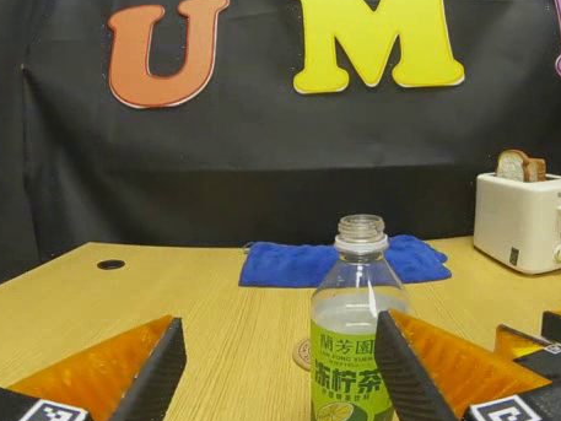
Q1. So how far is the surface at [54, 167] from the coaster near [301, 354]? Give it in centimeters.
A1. My estimate is 77.3 cm.

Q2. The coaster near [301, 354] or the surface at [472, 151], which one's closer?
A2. The coaster near [301, 354] sits closer.

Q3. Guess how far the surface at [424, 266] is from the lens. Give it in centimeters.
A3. That's 58.3 cm.

